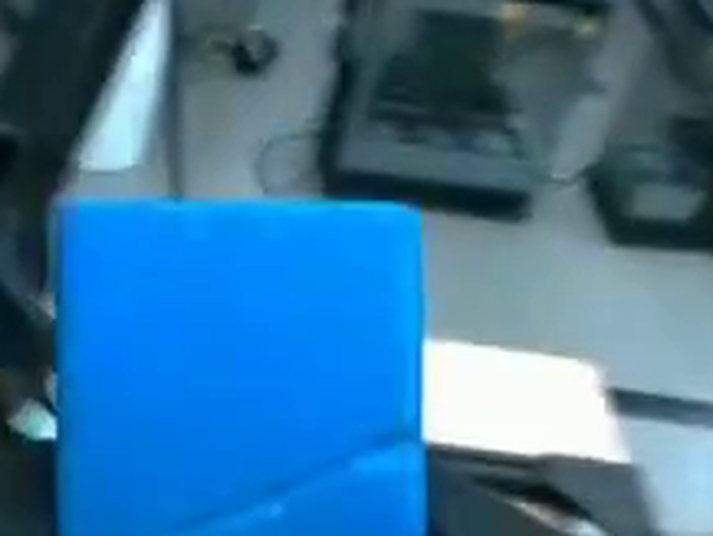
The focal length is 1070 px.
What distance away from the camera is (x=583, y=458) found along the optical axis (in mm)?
657

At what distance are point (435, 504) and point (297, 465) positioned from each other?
13 mm

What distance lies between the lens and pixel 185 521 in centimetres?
8.7

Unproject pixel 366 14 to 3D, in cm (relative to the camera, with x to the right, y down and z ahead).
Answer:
(0.9, -51.3, 222.3)

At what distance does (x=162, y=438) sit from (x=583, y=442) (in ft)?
2.05

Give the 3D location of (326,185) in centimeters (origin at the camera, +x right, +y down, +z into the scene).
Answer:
(-7.5, -17.9, 236.6)

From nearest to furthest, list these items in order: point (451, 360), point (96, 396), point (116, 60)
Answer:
point (96, 396) → point (116, 60) → point (451, 360)

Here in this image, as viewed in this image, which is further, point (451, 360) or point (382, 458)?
point (451, 360)

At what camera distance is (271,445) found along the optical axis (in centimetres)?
8.9

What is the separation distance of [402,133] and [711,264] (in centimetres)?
73.7

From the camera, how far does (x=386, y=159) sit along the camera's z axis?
235.2cm

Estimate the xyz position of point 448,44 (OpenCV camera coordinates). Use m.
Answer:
(0.173, -0.453, 2.258)

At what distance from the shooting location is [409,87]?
2307 mm

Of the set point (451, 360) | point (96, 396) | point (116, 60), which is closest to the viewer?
point (96, 396)

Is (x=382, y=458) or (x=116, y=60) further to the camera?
(x=116, y=60)

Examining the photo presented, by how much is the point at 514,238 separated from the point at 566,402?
5.614 feet

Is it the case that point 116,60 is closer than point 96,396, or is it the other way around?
point 96,396

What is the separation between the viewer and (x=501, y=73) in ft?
7.62

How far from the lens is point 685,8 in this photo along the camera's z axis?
2.36m

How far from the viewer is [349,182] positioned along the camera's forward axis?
2359mm

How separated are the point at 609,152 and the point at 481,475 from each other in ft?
6.75

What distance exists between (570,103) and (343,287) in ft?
7.75

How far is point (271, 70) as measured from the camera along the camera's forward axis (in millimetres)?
2691
